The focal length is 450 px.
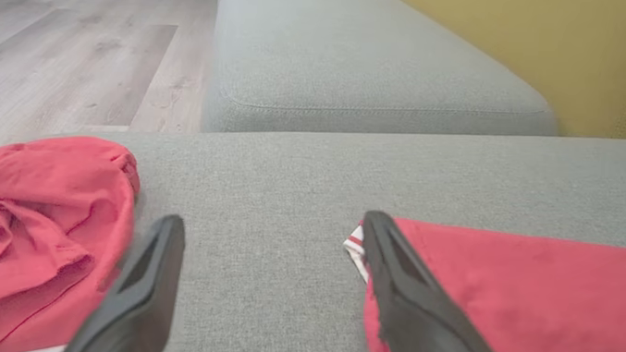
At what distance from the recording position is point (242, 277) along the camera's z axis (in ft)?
0.95

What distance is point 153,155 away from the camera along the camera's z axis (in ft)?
1.41

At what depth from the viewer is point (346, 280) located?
11.63 inches

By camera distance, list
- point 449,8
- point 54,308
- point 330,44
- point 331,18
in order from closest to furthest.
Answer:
point 54,308, point 330,44, point 331,18, point 449,8

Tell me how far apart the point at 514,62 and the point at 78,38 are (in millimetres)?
1871

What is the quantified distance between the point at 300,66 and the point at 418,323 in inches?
27.18

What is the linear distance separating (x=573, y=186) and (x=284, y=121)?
0.37m

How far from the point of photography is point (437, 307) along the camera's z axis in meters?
0.08

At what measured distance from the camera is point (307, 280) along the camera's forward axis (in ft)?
0.96

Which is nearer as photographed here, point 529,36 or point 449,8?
point 529,36

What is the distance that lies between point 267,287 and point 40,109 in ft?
4.49

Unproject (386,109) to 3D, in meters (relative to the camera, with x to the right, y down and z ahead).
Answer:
(0.107, -0.099, 0.684)

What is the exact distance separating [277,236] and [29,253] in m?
0.16

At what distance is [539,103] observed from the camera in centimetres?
76.2

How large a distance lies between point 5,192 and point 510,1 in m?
0.99

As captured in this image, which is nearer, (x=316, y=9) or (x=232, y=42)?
(x=232, y=42)

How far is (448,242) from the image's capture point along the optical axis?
266mm

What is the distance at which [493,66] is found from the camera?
0.87m

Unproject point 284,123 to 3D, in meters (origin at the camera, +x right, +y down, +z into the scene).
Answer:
(-0.042, -0.077, 0.659)

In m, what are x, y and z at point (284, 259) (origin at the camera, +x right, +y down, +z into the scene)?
(-0.020, 0.057, 0.309)

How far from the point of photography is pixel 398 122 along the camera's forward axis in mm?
686

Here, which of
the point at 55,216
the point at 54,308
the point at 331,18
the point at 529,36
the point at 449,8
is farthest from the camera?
the point at 449,8

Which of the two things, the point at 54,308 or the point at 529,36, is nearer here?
the point at 54,308
